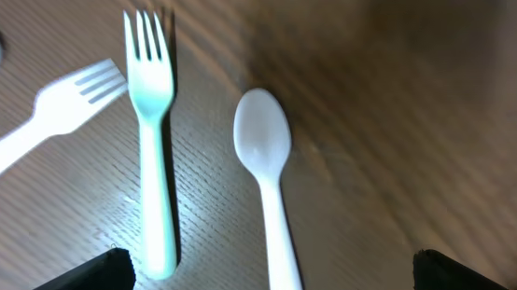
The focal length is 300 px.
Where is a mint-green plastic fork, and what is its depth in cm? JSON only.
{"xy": [150, 79], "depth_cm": 17.4}
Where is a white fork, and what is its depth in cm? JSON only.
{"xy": [72, 99], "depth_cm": 17.4}
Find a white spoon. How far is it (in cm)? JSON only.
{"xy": [262, 133], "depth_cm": 18.4}
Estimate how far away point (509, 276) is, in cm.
21.5
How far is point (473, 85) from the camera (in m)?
0.188
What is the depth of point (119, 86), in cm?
17.7
